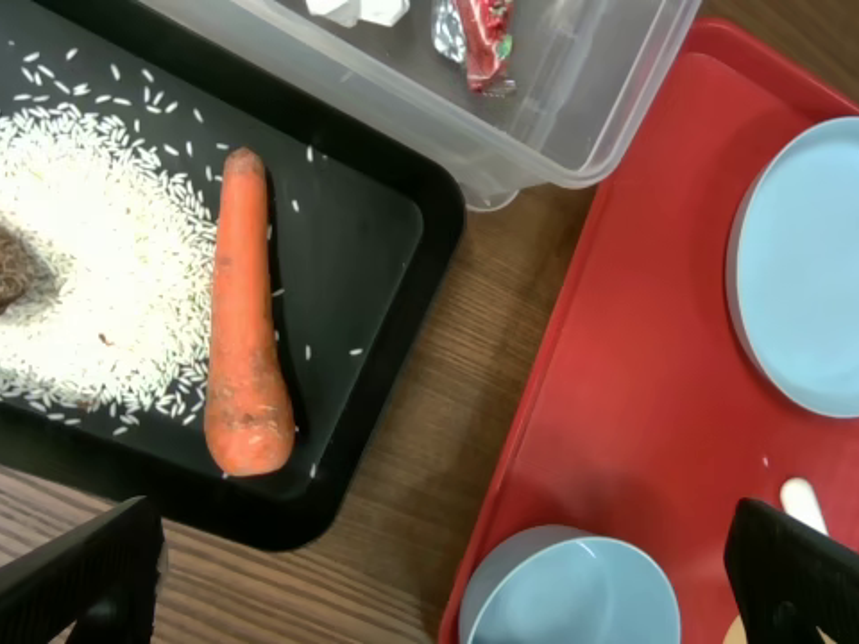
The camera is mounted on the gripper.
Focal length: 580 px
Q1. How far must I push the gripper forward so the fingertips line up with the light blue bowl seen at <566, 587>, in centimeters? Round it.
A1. Something like 16 centimeters.

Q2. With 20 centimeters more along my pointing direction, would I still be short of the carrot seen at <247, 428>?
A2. no

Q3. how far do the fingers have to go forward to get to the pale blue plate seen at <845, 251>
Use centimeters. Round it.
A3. I'd say 29 centimeters.

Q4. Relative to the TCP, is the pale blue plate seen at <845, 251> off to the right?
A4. yes

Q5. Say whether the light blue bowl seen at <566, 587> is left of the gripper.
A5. no

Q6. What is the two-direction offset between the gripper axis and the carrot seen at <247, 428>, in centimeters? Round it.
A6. The gripper should go 9 centimeters left and 8 centimeters down.

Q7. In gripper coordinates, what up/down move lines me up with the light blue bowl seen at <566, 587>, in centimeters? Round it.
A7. You'd move 21 centimeters down.

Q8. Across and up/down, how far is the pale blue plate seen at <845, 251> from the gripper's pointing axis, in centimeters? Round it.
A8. Shift 26 centimeters right and 5 centimeters down.

